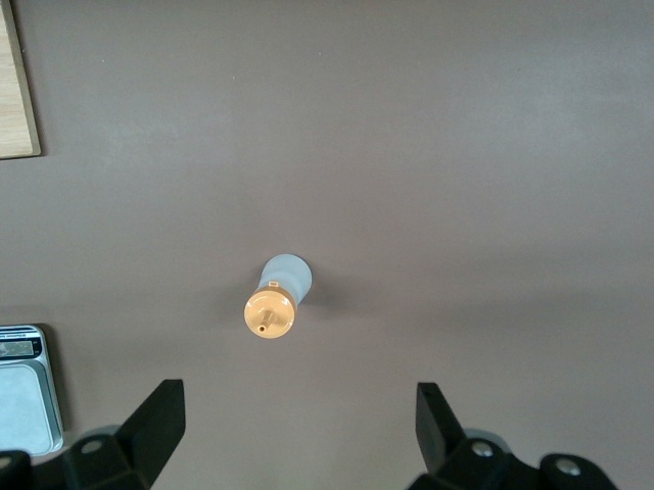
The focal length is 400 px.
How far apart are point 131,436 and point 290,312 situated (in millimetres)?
299

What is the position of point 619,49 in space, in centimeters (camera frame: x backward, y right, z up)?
(-51.0, 37.8, 25.7)

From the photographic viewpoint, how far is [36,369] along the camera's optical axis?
1.872 feet

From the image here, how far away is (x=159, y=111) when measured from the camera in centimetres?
53.6

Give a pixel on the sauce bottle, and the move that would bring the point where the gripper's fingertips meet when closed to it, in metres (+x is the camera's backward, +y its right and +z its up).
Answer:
(276,299), offset (-0.244, -0.044, 0.005)

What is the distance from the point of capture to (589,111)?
1.719ft

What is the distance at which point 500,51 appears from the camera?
51.4 cm

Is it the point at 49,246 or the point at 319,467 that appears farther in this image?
the point at 319,467

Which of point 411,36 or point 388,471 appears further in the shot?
point 388,471

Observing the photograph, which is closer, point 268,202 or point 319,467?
point 268,202

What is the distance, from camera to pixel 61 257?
0.573m

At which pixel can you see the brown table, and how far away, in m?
[460, 184], 0.543 m

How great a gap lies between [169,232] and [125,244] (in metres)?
0.068

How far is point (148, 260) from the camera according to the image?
1.874 ft

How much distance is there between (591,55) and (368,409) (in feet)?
1.908

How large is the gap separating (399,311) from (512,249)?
0.599 ft

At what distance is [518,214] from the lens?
1.799ft

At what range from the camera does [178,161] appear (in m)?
0.547

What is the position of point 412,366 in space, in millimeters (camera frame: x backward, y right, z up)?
(-589, 124, -180)
